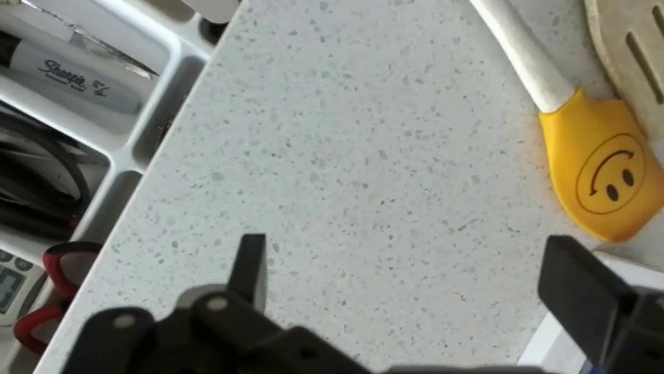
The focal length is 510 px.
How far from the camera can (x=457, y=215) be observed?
0.977ft

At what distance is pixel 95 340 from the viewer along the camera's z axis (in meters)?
0.098

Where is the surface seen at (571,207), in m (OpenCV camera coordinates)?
(0.140, 0.012, 0.306)

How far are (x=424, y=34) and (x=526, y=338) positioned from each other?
19.9 centimetres

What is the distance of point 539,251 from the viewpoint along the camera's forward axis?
1.040 ft

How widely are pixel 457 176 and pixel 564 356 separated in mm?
141

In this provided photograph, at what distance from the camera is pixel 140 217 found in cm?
25.2

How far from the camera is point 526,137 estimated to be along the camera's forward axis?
29.9 cm

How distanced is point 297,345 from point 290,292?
0.626ft

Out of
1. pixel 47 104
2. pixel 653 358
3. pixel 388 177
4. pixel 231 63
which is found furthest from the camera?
pixel 47 104

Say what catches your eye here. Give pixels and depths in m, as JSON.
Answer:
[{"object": "marker", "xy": [40, 66], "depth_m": 0.352}, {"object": "yellow-headed spatula", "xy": [570, 137], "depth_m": 0.289}, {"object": "smiley", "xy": [611, 173], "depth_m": 0.304}]

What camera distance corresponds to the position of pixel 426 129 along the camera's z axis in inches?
11.12

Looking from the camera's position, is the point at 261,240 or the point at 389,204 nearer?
the point at 261,240

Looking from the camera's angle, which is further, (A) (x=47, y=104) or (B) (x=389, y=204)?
(A) (x=47, y=104)

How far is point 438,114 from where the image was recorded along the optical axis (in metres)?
0.283

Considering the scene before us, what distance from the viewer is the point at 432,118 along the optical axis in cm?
28.2

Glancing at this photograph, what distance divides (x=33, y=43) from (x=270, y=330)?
0.341m

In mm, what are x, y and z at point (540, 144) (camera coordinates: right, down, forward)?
(120, -25, 302)
